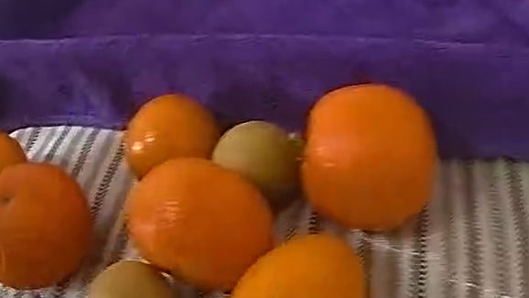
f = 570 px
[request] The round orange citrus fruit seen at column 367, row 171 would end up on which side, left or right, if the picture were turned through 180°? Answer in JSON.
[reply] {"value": "left"}
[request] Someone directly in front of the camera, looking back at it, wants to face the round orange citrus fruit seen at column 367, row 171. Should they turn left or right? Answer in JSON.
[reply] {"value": "left"}
